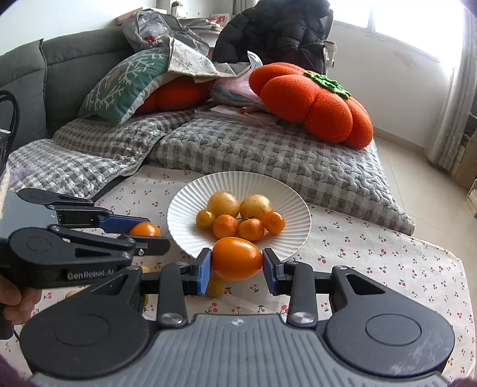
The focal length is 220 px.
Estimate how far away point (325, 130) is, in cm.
44.4
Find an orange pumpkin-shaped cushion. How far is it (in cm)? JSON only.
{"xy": [297, 94], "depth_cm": 43.1}
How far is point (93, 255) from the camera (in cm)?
11.9
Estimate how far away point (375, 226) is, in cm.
35.5
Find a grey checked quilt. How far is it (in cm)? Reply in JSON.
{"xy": [343, 179], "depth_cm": 38.9}
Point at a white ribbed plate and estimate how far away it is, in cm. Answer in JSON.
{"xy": [191, 199], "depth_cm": 35.8}
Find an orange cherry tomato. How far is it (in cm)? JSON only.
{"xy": [235, 257], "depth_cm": 13.3}
